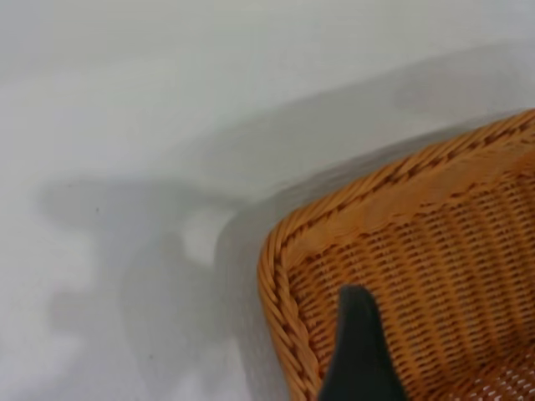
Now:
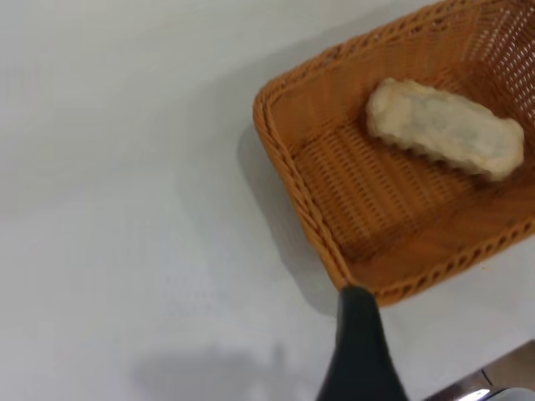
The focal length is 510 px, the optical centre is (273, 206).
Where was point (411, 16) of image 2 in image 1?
[499, 130]
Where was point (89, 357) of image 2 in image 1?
out of view
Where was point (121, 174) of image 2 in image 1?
[41, 277]
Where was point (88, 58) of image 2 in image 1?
[7, 81]
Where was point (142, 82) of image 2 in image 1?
[89, 132]
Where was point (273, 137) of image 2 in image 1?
[284, 316]
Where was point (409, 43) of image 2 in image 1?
[483, 161]
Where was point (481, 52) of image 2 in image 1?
out of view
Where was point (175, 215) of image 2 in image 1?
[116, 346]
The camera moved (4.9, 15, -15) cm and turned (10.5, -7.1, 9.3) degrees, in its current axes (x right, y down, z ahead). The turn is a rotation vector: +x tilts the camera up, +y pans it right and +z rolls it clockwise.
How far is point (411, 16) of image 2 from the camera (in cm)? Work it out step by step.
Match in image 1: (499, 130)
Lens distortion: small
Without the rotation = (499, 130) rotated by (-10.5, 7.1, -9.3) degrees = (566, 180)
Disparity in y = 180 - 16 = 164 px
Pixels from centre = 180 - 206 = -26 px
Depth = (focal length · move down - pixels from centre · move ahead) / disparity = (510 · 15 - (-26) · (-15)) / 164 = (7650 - 390) / 164 = 7260 / 164 = 44.3 cm
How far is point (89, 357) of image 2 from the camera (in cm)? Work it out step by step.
Match in image 1: out of view, so can't triangulate
Depth ≈ 41.9 cm
